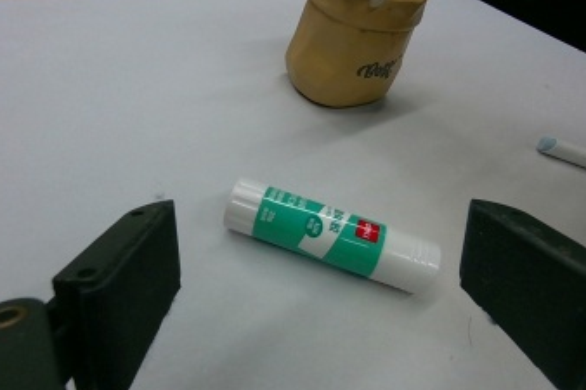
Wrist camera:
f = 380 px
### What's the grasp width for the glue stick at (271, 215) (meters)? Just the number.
0.024

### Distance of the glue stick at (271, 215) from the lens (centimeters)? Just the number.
16.6

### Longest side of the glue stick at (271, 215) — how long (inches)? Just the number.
3.7

